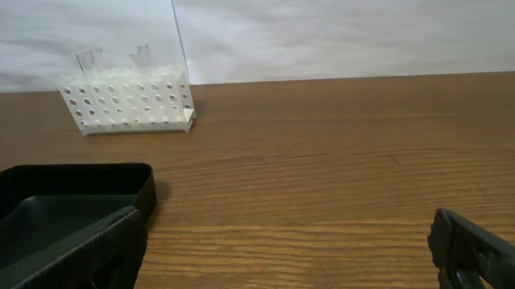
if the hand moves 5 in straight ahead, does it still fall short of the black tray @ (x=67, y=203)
Yes
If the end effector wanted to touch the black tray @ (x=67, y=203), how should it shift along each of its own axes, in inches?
left by 10 / down by 6 / forward by 8
